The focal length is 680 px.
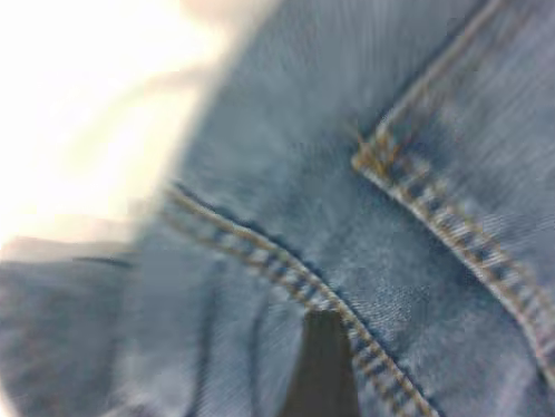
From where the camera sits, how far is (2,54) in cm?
29.8

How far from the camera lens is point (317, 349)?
0.362ft

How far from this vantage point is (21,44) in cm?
29.7

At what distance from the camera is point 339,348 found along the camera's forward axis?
11.1cm

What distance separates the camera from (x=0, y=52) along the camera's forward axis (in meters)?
0.30
